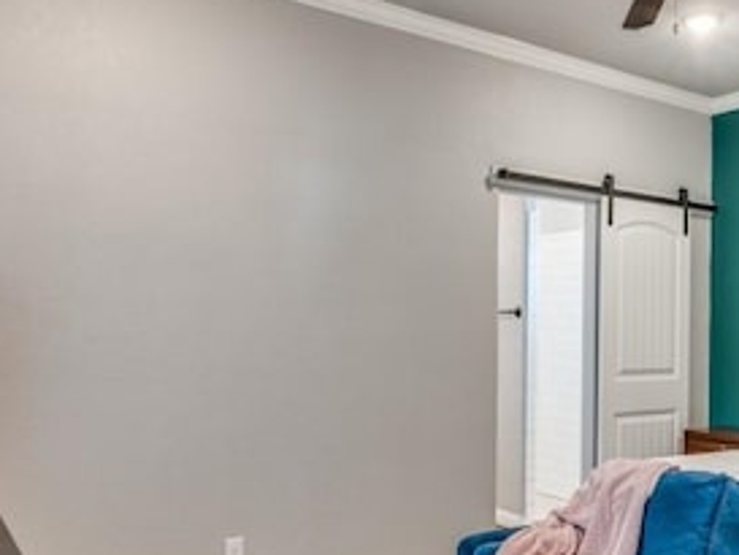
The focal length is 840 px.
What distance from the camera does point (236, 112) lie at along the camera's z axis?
3615 mm

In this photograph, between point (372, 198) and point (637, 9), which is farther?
point (372, 198)

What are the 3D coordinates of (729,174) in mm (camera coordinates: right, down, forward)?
(2217, -638, 4931)

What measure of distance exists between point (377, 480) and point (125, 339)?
1.25 metres

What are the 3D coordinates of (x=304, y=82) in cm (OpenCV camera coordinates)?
(-25, -83, 377)

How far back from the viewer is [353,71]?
387cm

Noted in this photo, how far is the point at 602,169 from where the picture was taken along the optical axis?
15.0 ft

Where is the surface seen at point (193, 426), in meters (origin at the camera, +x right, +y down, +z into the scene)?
(-0.67, 0.60, 3.46)

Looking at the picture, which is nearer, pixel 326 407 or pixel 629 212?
pixel 326 407

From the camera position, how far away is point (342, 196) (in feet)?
12.5

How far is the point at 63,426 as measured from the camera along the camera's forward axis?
3.24 metres

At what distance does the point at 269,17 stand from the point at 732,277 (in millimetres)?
3045

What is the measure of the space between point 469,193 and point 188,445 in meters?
1.74

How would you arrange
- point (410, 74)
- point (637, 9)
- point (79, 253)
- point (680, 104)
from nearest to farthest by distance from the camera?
point (637, 9), point (79, 253), point (410, 74), point (680, 104)

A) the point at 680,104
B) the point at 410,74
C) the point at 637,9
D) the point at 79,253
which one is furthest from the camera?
the point at 680,104

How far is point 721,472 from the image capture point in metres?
2.80

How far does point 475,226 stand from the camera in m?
4.13

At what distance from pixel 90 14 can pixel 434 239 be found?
165 centimetres

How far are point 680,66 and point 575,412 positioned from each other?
2048 mm

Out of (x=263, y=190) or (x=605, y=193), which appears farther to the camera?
(x=605, y=193)

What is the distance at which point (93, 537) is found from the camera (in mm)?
3270

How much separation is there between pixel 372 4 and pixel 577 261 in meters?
1.93

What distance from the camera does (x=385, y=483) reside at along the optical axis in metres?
3.85
